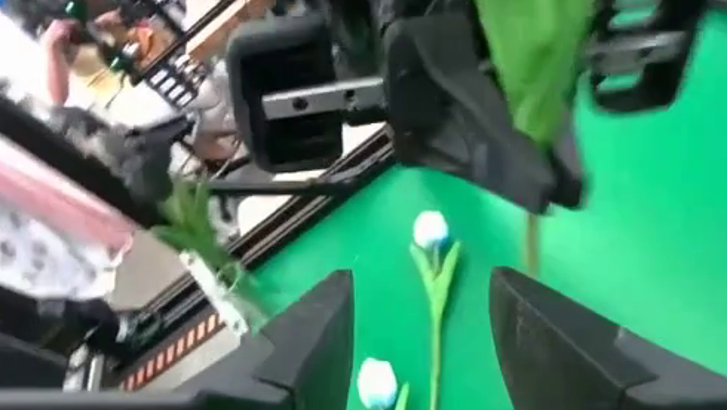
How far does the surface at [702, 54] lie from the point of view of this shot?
544 millimeters
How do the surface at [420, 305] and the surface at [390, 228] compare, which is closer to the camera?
the surface at [420, 305]
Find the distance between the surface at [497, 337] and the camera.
98 millimeters
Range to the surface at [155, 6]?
2169 millimeters
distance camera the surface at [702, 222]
437 millimeters
